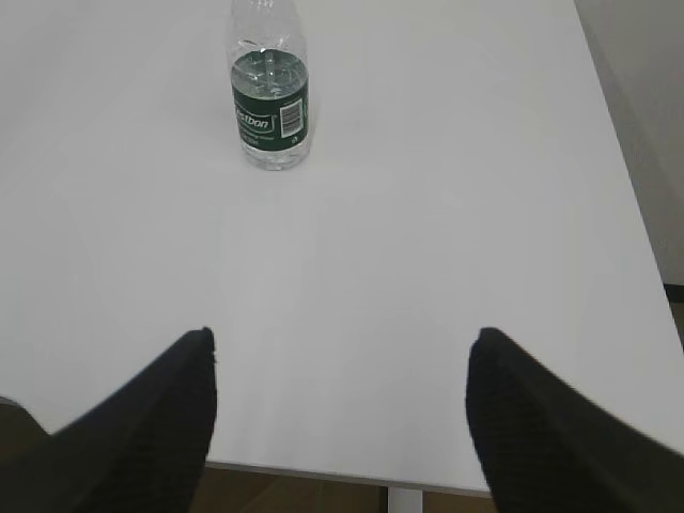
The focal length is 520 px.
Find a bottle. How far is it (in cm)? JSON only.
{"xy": [269, 90], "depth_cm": 38.4}
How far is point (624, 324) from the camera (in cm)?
37.1
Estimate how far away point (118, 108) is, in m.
0.493
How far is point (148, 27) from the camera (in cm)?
56.9
